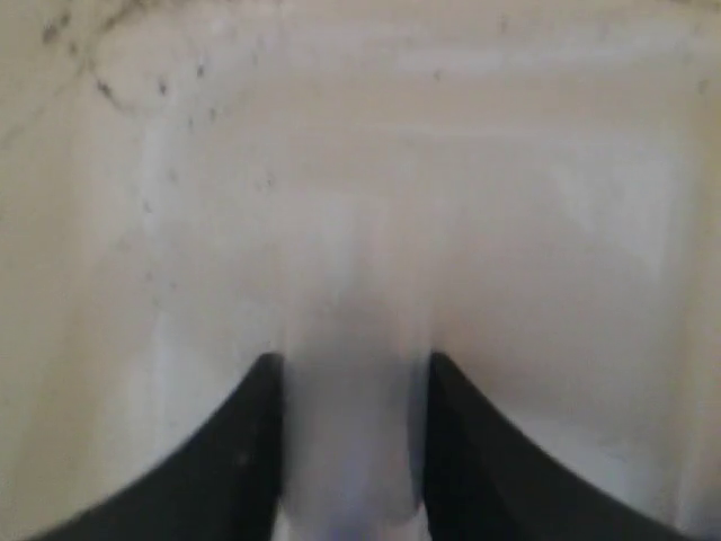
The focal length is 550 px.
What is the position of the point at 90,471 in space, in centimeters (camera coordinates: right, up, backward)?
(-6.0, -5.0, -12.6)

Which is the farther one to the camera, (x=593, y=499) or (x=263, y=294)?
(x=263, y=294)

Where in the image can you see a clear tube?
(353, 451)

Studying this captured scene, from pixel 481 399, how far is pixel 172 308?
0.064m

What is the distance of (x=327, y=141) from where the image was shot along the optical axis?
0.344ft

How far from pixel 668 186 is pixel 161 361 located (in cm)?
10.5

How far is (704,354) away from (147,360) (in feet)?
0.367

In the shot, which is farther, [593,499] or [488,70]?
[488,70]

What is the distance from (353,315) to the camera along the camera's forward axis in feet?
0.358

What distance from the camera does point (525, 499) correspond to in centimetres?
6.8

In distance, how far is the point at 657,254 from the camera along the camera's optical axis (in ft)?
0.325

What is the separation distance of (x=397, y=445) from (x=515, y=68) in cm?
7.5

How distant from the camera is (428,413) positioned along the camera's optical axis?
0.328 feet

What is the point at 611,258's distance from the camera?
100mm

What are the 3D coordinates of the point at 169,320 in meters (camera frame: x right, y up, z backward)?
(-0.040, -0.015, -0.117)

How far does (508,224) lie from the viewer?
10.0cm

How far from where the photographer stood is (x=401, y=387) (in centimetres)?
11.1

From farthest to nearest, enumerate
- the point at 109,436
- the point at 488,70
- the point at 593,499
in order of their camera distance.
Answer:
the point at 109,436
the point at 488,70
the point at 593,499
